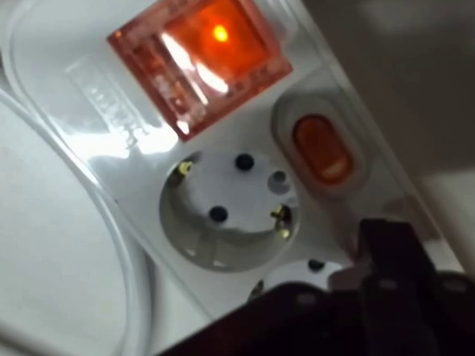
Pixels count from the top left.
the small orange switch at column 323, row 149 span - 22 millimetres
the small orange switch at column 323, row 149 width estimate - 12 millimetres
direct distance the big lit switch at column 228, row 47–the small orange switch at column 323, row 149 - 37 millimetres
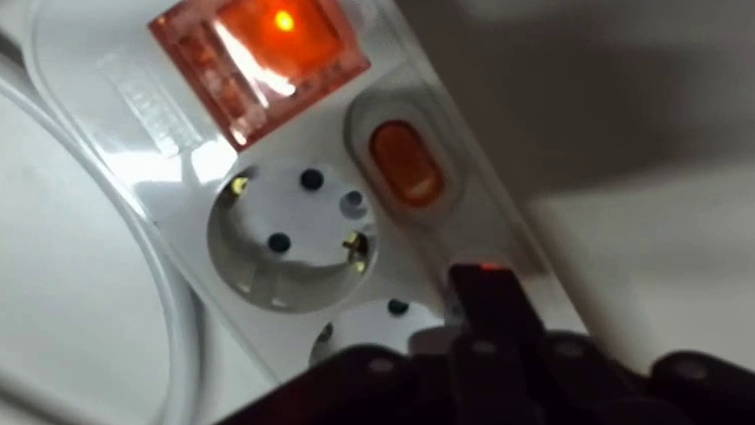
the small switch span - 22 millimetres
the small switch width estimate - 12 millimetres
